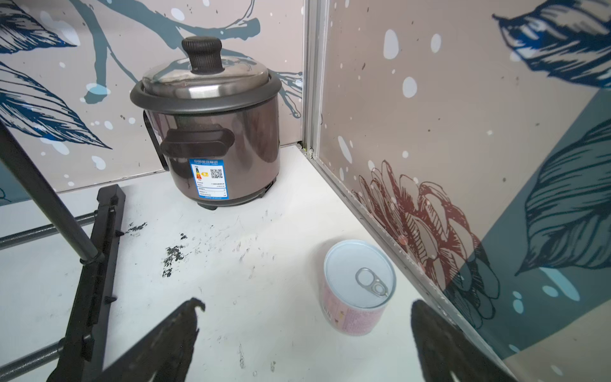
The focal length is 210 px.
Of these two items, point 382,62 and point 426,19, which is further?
point 382,62

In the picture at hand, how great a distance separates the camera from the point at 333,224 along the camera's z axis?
1.169 ft

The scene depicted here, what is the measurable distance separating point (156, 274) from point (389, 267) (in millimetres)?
291

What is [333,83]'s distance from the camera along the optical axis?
1.455ft

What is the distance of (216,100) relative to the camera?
258mm

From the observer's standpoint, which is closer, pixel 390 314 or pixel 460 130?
pixel 460 130

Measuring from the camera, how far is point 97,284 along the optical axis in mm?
250

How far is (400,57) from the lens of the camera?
0.278 m

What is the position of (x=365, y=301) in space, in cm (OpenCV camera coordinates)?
(6.0, 10.1, 20.7)

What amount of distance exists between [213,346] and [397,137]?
340mm

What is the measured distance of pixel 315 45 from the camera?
448 mm

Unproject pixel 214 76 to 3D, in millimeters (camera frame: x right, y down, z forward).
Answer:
(-116, -135, 278)

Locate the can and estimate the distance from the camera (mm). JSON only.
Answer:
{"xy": [359, 284], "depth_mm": 218}

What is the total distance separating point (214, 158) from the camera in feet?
0.945

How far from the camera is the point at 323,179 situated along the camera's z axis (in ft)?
1.468

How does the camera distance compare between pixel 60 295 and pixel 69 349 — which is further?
pixel 60 295

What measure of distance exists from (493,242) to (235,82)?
0.349m

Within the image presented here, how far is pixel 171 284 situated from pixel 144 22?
0.392m

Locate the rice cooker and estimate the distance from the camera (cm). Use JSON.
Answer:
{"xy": [212, 142], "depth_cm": 26.2}
